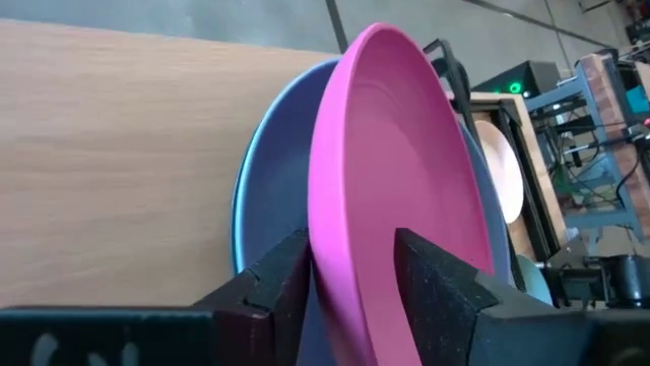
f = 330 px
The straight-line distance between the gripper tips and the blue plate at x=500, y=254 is 17.1 cm.
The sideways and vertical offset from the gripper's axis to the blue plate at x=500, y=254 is 11.3 cm to the right and 7.0 cm down.
